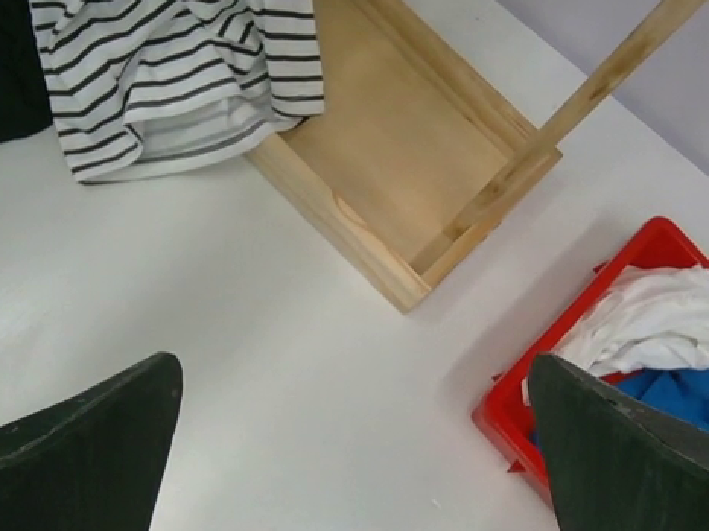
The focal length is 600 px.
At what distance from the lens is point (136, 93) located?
523 mm

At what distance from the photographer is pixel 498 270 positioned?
614 millimetres

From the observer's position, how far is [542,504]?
0.538 meters

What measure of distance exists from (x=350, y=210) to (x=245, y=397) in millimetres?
188

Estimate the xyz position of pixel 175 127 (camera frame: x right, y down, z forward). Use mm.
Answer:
(-160, -124, 540)

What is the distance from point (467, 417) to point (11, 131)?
1.599 feet

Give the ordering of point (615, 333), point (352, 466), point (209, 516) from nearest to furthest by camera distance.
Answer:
point (209, 516)
point (352, 466)
point (615, 333)

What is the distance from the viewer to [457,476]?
0.530m

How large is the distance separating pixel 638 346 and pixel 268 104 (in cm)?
41.5

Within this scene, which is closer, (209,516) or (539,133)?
(539,133)

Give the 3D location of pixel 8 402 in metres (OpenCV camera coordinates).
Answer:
(-0.273, 0.108, 0.470)

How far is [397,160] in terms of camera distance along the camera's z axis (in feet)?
2.048

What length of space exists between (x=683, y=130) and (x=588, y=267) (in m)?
0.236

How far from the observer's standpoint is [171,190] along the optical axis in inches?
22.12

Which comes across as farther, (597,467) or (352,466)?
(352,466)

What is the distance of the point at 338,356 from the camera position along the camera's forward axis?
0.543 m

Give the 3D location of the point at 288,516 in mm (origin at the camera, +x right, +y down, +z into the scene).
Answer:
(-55, 207, 487)

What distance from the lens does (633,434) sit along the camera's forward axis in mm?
92

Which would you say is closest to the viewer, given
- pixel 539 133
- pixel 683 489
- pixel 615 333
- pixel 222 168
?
pixel 683 489

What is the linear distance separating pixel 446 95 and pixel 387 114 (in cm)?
7.5

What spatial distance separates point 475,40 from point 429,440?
0.472 meters

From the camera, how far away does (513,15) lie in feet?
2.450
